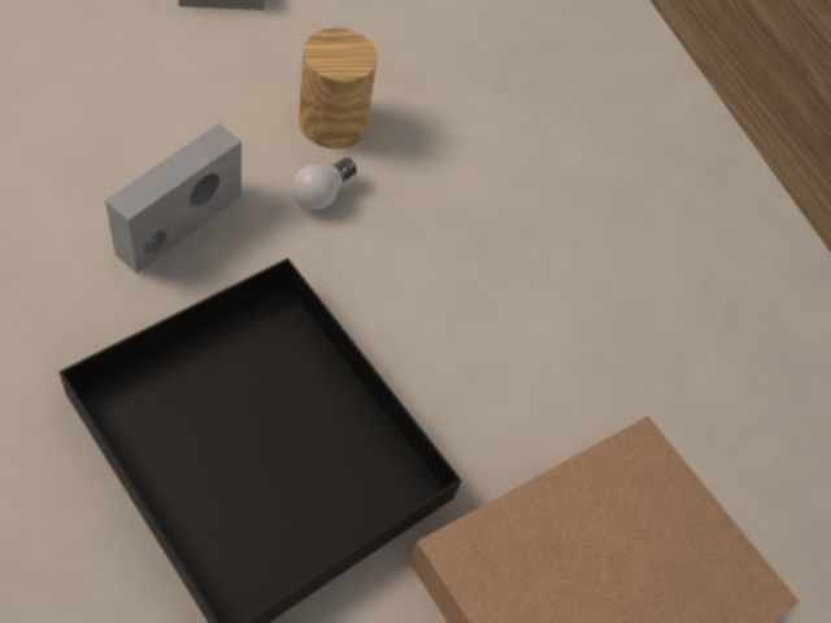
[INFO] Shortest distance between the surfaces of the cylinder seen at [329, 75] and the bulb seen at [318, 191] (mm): 22 millimetres
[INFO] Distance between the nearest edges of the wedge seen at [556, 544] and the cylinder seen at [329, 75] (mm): 268 millimetres
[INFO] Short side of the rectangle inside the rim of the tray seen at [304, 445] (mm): 145 millimetres
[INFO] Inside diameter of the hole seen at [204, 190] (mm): 25 millimetres
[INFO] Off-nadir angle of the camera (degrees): 34°
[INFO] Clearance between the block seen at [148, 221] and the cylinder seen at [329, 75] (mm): 69 millimetres
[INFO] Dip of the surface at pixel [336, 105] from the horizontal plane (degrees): 90°
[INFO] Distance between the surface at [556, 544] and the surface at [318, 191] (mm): 265 millimetres
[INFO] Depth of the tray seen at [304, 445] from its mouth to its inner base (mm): 25 millimetres
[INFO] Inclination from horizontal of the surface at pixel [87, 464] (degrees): 0°
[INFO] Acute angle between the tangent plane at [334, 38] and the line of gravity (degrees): 90°
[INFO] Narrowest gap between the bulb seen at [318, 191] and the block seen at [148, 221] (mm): 33 millimetres
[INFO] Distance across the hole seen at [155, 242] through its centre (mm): 18 millimetres
